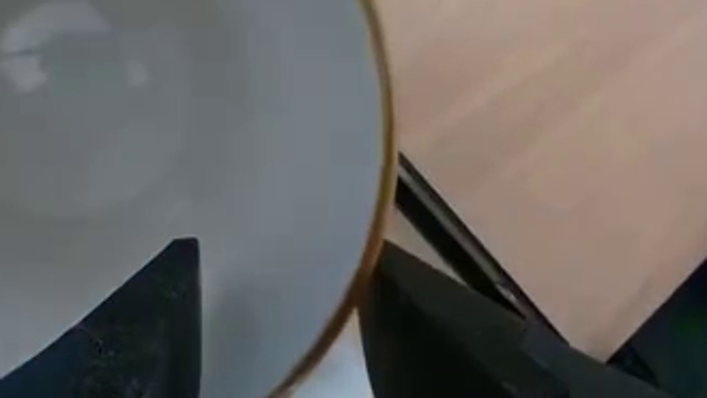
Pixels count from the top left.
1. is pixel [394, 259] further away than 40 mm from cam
Yep
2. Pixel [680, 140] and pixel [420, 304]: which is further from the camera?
It's pixel [680, 140].
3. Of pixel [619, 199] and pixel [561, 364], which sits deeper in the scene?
Pixel [619, 199], by depth.
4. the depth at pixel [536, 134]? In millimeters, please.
It's roughly 187 mm from the lens.
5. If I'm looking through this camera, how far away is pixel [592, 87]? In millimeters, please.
It's 189 mm away.
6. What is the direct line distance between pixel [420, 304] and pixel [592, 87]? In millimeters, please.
I get 124 mm.
